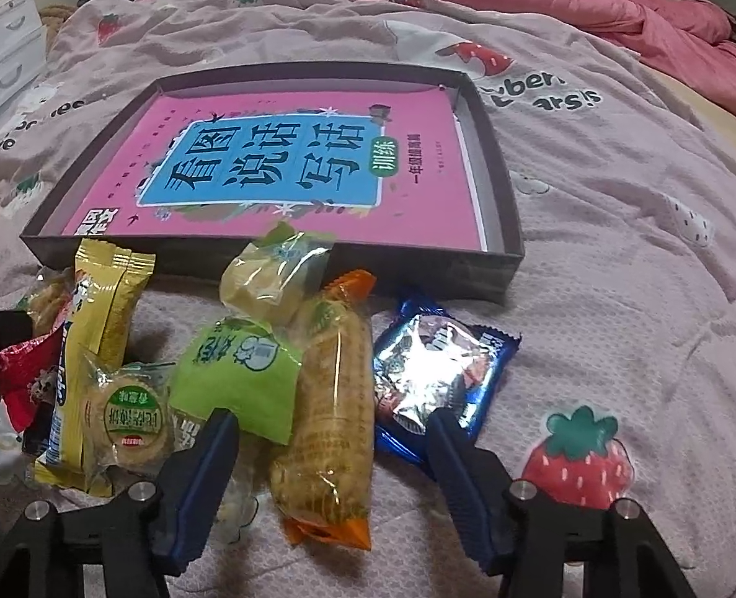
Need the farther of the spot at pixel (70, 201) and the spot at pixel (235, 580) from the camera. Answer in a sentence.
Given the spot at pixel (70, 201) and the spot at pixel (235, 580), the farther one from the lens is the spot at pixel (70, 201).
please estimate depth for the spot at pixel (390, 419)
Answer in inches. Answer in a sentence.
The spot at pixel (390, 419) sits 5.4 inches from the camera.
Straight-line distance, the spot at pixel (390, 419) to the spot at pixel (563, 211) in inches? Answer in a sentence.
A straight line from the spot at pixel (390, 419) to the spot at pixel (563, 211) would be 7.1 inches long.
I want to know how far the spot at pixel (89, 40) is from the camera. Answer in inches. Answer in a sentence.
The spot at pixel (89, 40) sits 17.2 inches from the camera.
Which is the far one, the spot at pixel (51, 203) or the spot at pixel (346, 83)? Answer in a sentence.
Of the spot at pixel (51, 203) and the spot at pixel (346, 83), the one farther from the camera is the spot at pixel (346, 83).
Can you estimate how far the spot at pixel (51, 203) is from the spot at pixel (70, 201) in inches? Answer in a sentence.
The distance separating the spot at pixel (70, 201) and the spot at pixel (51, 203) is roughly 0.8 inches.
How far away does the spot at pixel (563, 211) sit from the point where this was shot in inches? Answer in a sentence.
As far as I can tell, the spot at pixel (563, 211) is 8.8 inches from the camera.
